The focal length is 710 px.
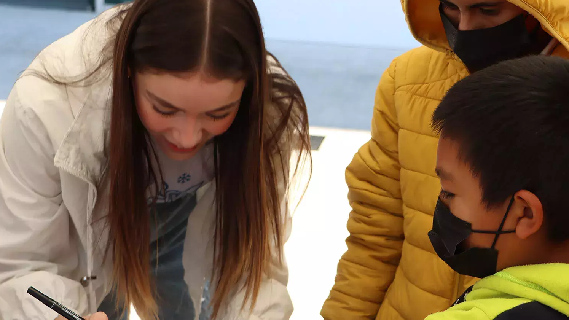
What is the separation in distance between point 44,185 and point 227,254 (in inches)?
15.1

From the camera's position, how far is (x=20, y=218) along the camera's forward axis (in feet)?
4.17

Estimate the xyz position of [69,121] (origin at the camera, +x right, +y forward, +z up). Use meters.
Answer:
(-0.38, 1.25, 0.07)

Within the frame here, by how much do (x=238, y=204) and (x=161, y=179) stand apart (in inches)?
6.2

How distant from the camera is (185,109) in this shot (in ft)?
3.88

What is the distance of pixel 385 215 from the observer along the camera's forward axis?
1.40 meters

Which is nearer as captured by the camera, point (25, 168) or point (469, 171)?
point (469, 171)

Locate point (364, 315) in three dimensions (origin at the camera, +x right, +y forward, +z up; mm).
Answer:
(164, 1449, -318)

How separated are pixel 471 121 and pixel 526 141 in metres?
0.07

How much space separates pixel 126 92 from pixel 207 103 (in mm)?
149

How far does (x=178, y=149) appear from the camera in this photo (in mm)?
1264

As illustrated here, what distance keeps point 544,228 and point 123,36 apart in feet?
2.40

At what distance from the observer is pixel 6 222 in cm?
128

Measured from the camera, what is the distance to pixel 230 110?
48.7 inches

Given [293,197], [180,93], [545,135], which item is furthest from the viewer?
[293,197]

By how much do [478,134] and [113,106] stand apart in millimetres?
643

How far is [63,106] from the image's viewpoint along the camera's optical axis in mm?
1245

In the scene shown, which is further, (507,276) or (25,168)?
(25,168)

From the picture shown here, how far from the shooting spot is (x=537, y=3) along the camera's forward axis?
1.17 metres

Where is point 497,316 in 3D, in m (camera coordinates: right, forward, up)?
(0.24, 0.81, -0.18)

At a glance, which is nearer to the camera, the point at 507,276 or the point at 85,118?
the point at 507,276

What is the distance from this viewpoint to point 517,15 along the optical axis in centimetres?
125

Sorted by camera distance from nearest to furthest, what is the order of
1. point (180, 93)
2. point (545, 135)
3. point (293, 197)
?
point (545, 135), point (180, 93), point (293, 197)
